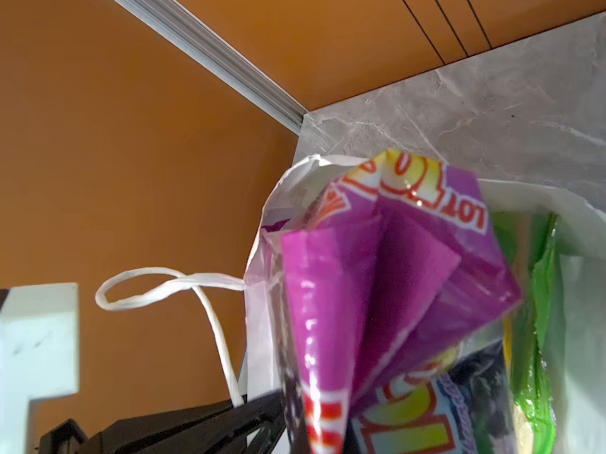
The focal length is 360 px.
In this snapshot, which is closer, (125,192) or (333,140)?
(125,192)

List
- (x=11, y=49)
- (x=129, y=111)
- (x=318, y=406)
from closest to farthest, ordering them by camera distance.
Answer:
1. (x=318, y=406)
2. (x=11, y=49)
3. (x=129, y=111)

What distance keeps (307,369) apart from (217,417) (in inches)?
4.90

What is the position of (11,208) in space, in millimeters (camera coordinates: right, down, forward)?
(-377, -23, 488)

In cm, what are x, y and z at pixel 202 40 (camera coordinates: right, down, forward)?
(-17.7, -31.3, 64.3)

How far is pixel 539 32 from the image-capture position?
46.1 cm

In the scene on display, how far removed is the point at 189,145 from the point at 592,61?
0.595 m

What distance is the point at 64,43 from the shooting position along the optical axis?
20.69 inches

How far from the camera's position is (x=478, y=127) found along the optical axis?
18.29 inches

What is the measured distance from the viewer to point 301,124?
2.609 ft

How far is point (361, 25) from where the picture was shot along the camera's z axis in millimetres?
538

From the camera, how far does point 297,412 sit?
0.099 meters

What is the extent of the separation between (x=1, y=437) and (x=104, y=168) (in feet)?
1.684

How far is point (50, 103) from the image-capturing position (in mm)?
515

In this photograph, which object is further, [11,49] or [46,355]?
[11,49]

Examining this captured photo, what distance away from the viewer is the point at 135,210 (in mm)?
586

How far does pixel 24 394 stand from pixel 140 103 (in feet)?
1.841

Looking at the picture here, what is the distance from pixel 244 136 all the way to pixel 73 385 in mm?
640

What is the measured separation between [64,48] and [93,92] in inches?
2.47

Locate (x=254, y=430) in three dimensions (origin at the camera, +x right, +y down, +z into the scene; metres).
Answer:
(-0.022, 0.088, 0.170)

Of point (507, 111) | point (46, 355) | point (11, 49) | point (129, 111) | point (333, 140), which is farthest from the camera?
point (333, 140)

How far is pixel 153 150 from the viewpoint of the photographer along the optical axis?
60.5 cm

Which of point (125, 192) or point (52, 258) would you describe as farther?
point (125, 192)
